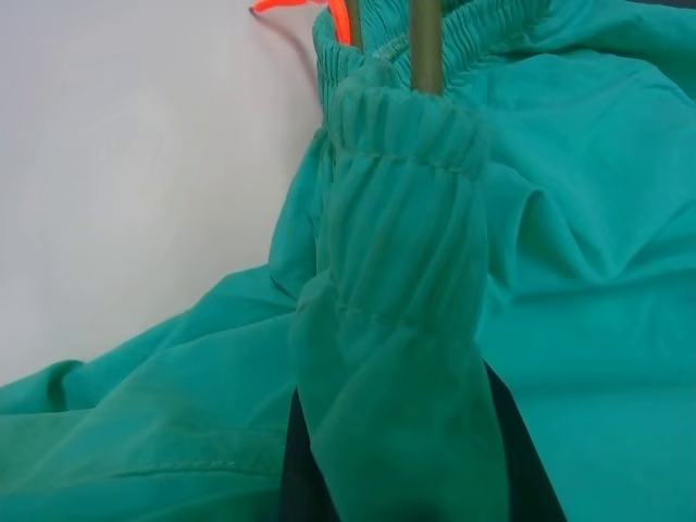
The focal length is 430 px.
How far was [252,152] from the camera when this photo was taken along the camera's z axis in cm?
22.1

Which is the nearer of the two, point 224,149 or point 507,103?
point 507,103

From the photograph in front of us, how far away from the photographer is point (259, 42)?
9.97 inches

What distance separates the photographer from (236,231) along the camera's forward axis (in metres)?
0.204

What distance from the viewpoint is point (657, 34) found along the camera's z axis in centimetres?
13.2

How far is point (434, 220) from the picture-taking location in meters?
0.063

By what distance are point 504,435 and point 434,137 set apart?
45 mm

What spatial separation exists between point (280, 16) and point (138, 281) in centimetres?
17.9

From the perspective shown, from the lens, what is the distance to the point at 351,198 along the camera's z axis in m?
0.066

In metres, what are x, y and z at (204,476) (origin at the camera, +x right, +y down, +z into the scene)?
(-0.033, 0.049, 0.098)

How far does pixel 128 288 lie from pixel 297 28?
0.177 meters

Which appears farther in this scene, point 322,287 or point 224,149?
point 224,149

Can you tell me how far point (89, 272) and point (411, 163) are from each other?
0.196 meters

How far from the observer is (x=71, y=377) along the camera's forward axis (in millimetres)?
146

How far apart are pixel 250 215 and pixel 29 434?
0.119 m

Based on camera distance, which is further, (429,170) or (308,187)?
(308,187)

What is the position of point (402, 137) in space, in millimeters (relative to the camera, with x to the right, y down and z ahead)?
(8, -18, 63)

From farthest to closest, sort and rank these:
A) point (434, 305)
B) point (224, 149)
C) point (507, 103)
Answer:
point (224, 149)
point (507, 103)
point (434, 305)

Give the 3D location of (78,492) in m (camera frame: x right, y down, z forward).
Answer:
(-0.068, 0.058, 0.107)

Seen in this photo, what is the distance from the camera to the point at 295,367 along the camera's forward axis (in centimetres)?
6.5

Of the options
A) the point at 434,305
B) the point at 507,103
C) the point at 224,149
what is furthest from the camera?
the point at 224,149

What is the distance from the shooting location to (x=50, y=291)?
203 millimetres

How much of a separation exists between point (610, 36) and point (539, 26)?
2.3 centimetres
